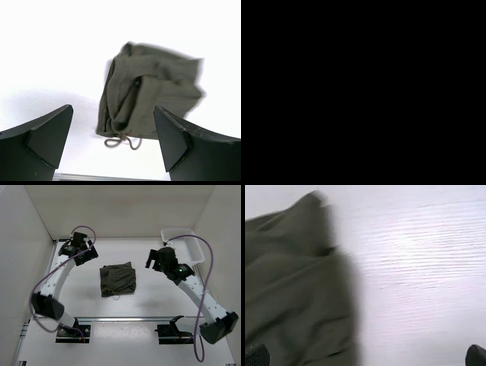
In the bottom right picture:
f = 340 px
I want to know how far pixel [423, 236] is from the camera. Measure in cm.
39.2 centimeters
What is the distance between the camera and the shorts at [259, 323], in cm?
37.3 centimeters
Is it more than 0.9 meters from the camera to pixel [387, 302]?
no
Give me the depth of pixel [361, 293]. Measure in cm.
40.2 centimeters
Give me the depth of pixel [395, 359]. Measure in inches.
14.9 inches
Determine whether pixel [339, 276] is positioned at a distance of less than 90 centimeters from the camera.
yes
